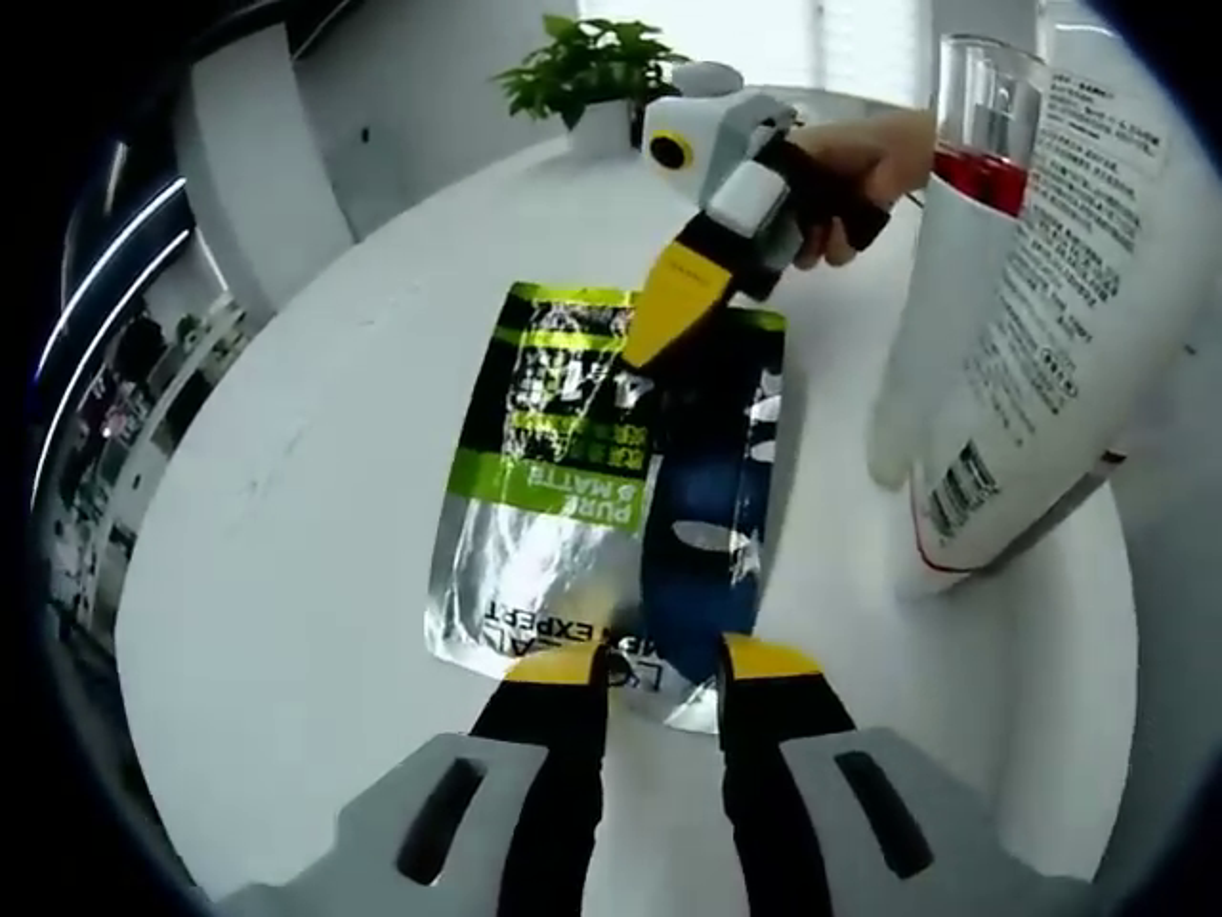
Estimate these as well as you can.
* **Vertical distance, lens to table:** 13.7 cm
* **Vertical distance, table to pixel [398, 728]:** 0.0 cm
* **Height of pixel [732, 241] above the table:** 7.8 cm
